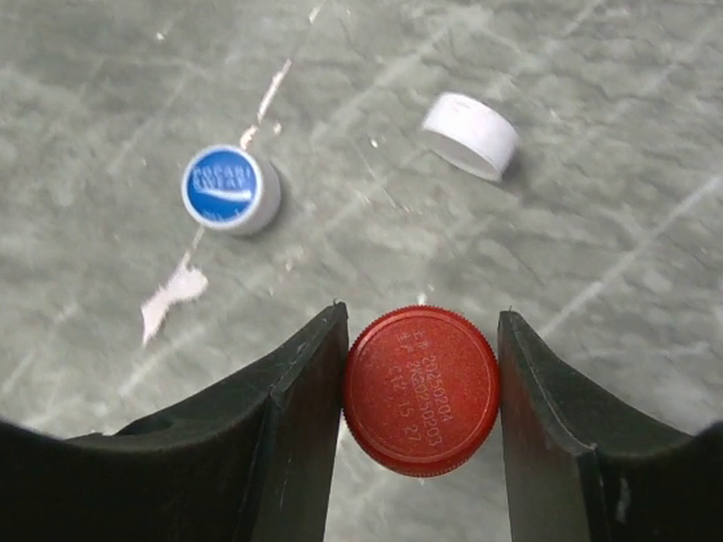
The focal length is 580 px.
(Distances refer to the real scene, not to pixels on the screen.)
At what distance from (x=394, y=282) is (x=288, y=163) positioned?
0.190ft

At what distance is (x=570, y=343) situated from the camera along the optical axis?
0.188 metres

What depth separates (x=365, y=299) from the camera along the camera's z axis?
0.204 meters

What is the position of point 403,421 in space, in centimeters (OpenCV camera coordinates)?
(1.0, 3.5, 13.5)

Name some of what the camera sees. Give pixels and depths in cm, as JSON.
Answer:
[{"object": "white cap", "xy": [472, 135], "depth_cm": 16.8}, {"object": "red cap", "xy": [420, 390], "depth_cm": 13.6}, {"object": "blue cap", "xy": [230, 188], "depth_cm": 19.9}]

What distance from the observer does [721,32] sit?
0.179 metres

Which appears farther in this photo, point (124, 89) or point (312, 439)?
point (124, 89)

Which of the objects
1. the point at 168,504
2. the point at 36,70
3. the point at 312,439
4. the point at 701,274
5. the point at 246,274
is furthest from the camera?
the point at 36,70

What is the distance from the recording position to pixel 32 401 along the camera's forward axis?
0.231 meters

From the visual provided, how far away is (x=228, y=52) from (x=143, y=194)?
0.061 m

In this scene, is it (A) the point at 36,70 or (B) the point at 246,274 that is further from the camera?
(A) the point at 36,70

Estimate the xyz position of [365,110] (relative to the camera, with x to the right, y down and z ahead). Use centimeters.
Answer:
(0.2, -5.8, 20.6)

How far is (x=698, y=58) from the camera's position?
0.181m

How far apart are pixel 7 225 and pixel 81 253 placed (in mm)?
32

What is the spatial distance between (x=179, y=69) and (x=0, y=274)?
10.2 cm

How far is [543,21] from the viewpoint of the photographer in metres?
0.193

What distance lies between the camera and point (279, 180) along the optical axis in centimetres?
21.2

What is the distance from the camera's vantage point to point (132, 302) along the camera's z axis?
224mm
